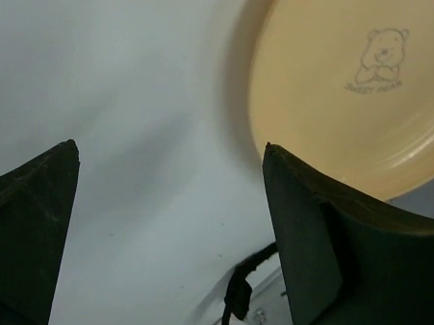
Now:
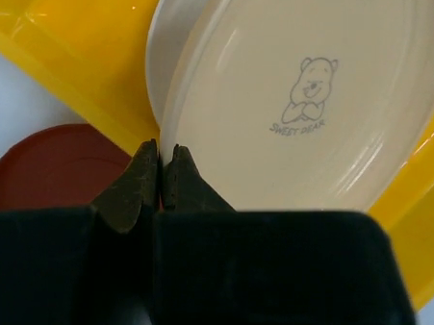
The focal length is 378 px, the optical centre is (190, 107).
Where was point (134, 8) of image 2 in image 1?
out of view
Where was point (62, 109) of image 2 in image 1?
out of view
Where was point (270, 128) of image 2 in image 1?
moved
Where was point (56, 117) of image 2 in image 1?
out of view
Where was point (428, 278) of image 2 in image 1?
out of view
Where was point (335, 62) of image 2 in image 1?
moved
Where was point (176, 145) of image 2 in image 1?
on the gripper
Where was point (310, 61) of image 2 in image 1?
moved
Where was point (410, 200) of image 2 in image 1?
out of view
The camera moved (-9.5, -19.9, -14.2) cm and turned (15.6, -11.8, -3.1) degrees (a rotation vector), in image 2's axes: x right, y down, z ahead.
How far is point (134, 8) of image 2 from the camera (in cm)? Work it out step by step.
Match in image 1: out of view, so can't triangulate
Estimated depth ~ 27.8 cm
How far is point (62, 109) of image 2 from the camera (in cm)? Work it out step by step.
Match in image 1: out of view, so can't triangulate
Estimated depth ~ 29.3 cm
